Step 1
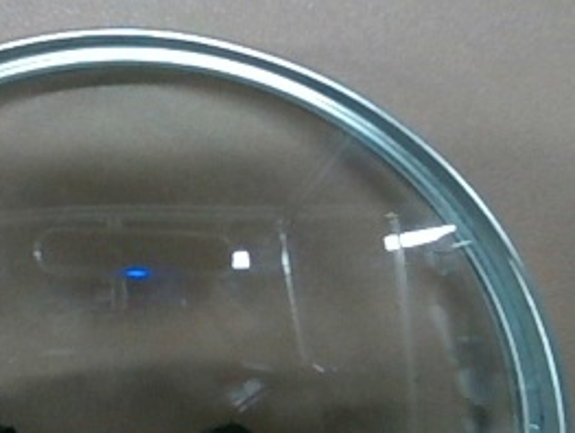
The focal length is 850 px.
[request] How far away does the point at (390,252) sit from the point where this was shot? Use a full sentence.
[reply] Judging by eye, the point at (390,252) is 18.4 cm from the camera.
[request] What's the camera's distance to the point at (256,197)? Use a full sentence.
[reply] The image puts the point at (256,197) at a depth of 17.7 cm.
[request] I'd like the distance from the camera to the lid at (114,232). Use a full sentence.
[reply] Along the camera's viewing axis, the lid at (114,232) is 17.4 cm out.
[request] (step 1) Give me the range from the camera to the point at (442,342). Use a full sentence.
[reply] The depth of the point at (442,342) is 18.8 cm.
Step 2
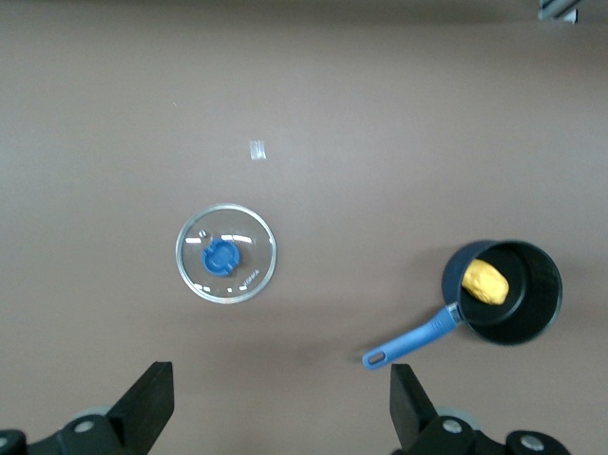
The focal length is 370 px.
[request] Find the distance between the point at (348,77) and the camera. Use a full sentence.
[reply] The point at (348,77) lies at roughly 63.2 cm from the camera.
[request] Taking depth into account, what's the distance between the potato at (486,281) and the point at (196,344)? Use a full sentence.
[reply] The potato at (486,281) and the point at (196,344) are 50.7 cm apart.
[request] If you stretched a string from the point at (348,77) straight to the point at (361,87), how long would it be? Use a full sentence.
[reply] Measured point to point, the point at (348,77) and the point at (361,87) are 3.0 cm apart.
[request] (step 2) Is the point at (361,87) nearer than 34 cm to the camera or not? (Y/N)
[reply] N
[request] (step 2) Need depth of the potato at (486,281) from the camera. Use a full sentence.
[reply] The potato at (486,281) lies at roughly 60.7 cm from the camera.
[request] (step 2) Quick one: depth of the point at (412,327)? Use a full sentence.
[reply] The camera sees the point at (412,327) at a depth of 65.6 cm.
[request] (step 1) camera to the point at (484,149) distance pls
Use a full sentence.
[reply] The point at (484,149) lies at roughly 18.8 cm from the camera.
